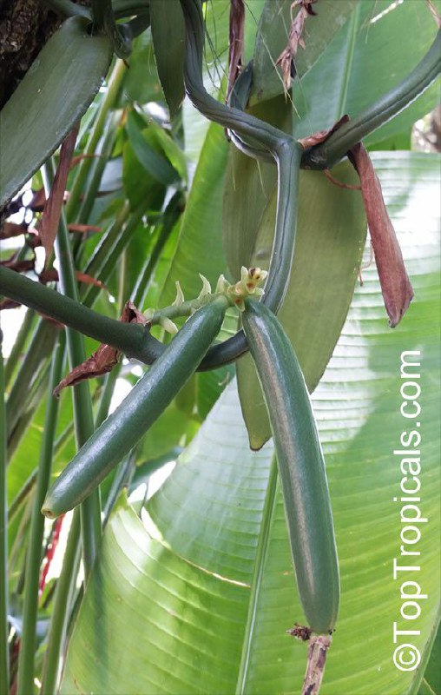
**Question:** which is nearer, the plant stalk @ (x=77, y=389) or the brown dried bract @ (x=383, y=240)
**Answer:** brown dried bract

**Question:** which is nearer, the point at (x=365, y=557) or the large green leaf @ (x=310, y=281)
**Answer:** large green leaf @ (x=310, y=281)

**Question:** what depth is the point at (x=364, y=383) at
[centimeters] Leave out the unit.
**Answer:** 77.6

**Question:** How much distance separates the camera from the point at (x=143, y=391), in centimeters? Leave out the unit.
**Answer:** 40.1

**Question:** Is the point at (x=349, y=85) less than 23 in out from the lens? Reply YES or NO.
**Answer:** NO.

